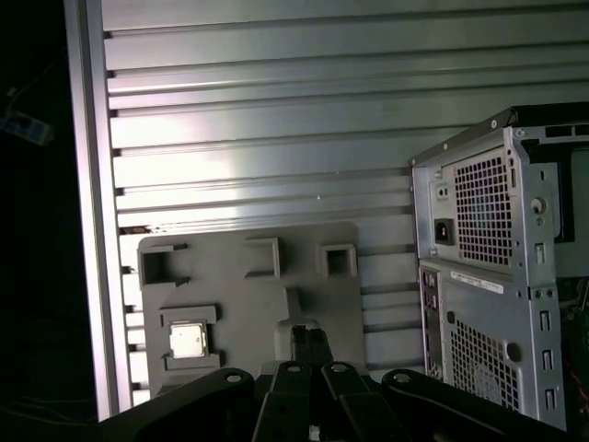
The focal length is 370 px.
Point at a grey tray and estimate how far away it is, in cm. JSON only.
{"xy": [241, 312], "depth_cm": 36.6}
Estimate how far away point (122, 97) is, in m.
0.369
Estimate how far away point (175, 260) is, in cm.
36.6
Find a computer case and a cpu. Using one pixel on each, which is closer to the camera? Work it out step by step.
Computer case: at (497, 305), depth ≈ 23.3 cm
Cpu: at (189, 342), depth ≈ 35.2 cm
Compare the depths: 23.3 < 35.2
Closer: computer case
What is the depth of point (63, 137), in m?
1.206
